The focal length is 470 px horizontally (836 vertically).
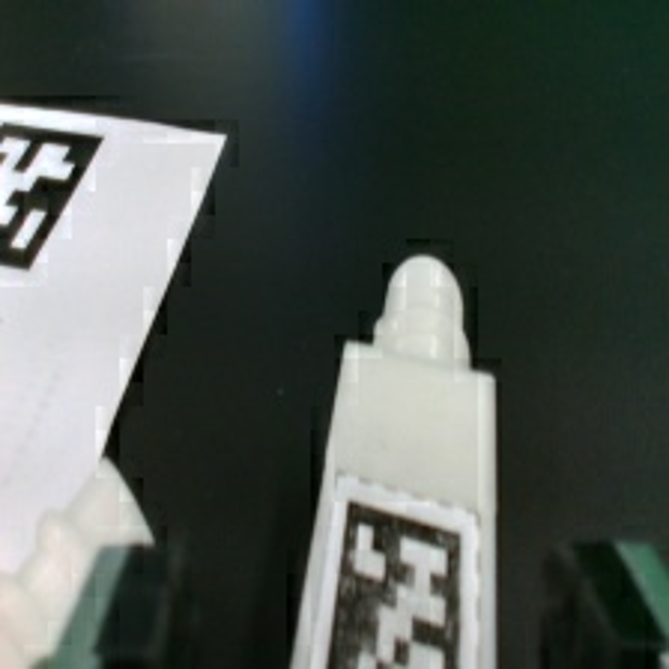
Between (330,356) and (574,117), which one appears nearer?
(330,356)

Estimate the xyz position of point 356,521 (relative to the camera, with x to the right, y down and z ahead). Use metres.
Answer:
(0.003, 0.019, 0.081)

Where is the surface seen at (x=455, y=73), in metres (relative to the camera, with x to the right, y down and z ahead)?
(0.052, -0.064, 0.210)

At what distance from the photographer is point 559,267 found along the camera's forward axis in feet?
0.50

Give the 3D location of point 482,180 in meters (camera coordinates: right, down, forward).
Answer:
(0.053, -0.031, 0.175)

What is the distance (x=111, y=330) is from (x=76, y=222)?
40mm

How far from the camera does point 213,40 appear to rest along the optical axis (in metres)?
0.23

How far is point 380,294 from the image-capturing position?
149 mm

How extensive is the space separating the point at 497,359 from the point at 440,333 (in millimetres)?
40

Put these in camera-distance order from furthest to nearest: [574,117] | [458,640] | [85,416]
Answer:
[574,117] > [85,416] > [458,640]

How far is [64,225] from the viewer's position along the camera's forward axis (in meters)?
0.17

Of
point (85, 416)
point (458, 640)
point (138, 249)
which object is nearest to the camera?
point (458, 640)

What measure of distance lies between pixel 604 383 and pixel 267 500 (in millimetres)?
94

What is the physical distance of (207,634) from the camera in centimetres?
10.4

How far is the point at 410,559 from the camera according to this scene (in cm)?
7.8

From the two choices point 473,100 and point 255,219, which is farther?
point 473,100

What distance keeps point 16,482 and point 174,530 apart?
44 millimetres

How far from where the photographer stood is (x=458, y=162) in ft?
0.59

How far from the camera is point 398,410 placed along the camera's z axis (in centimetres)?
9.0

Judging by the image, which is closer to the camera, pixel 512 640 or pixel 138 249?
pixel 512 640

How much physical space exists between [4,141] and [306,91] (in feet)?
0.40

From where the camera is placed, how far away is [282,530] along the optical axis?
11.5cm

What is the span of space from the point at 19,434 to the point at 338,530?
0.322 ft
